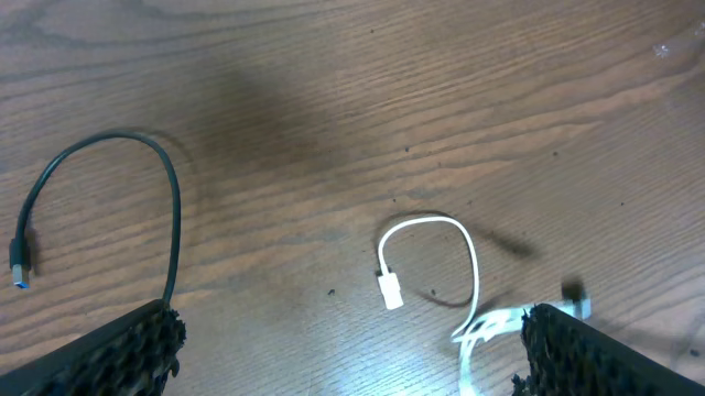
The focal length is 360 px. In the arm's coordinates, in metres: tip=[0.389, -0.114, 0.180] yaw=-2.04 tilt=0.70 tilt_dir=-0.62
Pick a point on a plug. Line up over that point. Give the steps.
Plug: at (388, 279)
Where the gripper would land: (321, 298)
Offset right in the picture ≈ 0.052 m
Offset up in the picture ≈ 0.014 m
Picture right, in the arm's axes = (cos(yaw), sin(yaw)) = (cos(-2.04), sin(-2.04)) = (-0.452, -0.892)
Picture up, in the arm's axes = (-sin(yaw), cos(yaw)) = (0.892, -0.452)
Move = offset right × picture right + offset up × picture up = 0.052 × (-0.452, -0.892) + 0.014 × (0.892, -0.452) = (-0.011, -0.053) m
New position = tip + move = (0.389, -0.114) + (-0.011, -0.053) = (0.378, -0.167) m
Length of the move = √((-0.011)² + (-0.053)²) = 0.054 m
Lined up before the move (within 0.02 m)? 0.054 ≥ 0.02, so no
